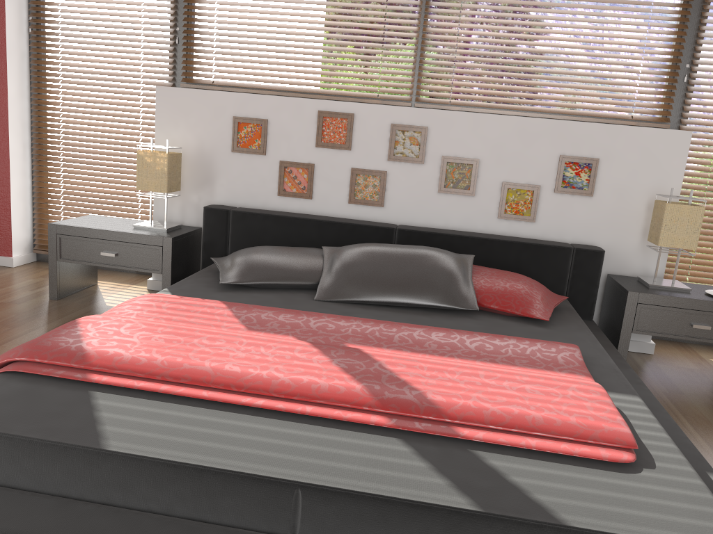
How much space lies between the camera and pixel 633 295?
2.92 m

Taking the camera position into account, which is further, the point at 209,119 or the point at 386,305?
the point at 209,119

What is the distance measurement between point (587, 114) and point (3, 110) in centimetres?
348

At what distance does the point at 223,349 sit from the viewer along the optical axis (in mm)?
1876

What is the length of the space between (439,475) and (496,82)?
267 centimetres

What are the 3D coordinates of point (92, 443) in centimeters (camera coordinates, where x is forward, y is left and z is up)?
(137, 59, -39)

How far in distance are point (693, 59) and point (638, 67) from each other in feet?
0.90

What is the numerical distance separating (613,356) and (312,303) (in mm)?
1329

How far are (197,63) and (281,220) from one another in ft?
3.88

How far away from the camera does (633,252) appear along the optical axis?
331 cm

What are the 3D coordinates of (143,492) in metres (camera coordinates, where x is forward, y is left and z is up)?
(1.35, 0.46, -0.49)

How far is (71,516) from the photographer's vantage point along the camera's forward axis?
1.31 metres

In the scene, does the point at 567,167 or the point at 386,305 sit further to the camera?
the point at 567,167

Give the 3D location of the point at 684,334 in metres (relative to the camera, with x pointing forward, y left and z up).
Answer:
(2.93, -1.55, -0.32)

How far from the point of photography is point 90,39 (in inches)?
152

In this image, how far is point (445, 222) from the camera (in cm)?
342

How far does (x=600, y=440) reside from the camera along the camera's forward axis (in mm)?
1539

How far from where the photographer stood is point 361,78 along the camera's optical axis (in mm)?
3667

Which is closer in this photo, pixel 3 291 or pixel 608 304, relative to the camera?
pixel 608 304

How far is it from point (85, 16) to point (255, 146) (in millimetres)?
1426

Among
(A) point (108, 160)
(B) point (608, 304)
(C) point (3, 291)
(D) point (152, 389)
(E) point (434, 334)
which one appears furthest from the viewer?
(A) point (108, 160)

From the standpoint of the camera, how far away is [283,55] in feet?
12.0

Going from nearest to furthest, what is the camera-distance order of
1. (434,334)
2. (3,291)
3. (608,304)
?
1. (434,334)
2. (608,304)
3. (3,291)
